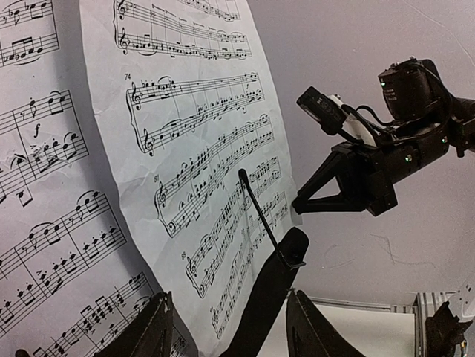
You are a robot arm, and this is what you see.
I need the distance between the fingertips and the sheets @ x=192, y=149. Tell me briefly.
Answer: Something like 90 millimeters.
